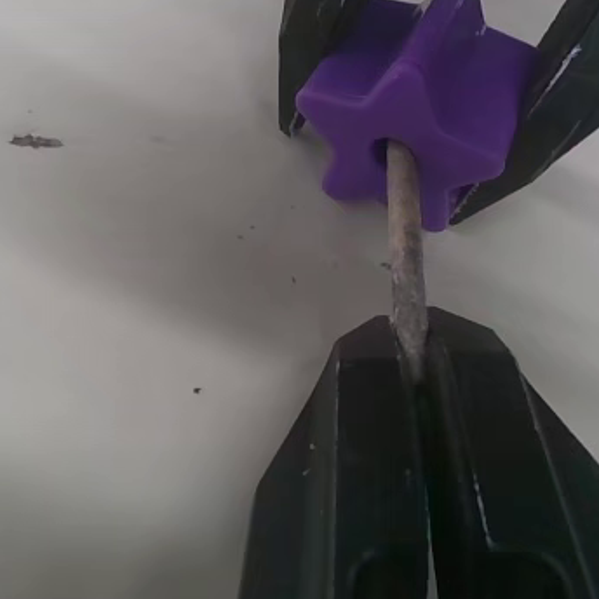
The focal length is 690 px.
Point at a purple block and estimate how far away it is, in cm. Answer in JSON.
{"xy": [422, 77], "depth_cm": 9.0}
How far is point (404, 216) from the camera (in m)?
0.101
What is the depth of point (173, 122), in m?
0.116
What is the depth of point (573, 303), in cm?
11.9
